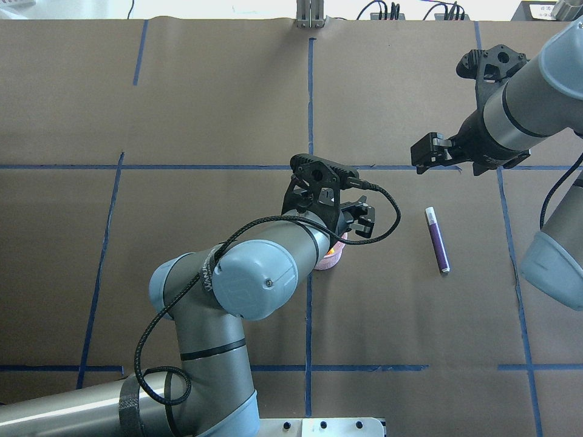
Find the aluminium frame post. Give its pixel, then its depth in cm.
(310, 13), 99.2 cm
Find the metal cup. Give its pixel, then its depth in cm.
(564, 10), 107.5 cm
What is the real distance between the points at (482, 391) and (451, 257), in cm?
24.6
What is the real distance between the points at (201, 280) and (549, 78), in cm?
38.8
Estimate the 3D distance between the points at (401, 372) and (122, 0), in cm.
121.7
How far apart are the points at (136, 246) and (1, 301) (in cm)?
26.0
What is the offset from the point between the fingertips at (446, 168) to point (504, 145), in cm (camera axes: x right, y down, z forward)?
0.9, -0.4, -18.4
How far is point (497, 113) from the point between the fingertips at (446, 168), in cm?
20.8
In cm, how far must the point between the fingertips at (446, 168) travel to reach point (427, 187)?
23.4
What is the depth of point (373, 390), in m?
0.741
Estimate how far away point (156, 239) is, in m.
0.837
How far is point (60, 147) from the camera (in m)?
0.906
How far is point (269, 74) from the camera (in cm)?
98.5
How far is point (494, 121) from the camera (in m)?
0.458
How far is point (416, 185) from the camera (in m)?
0.889
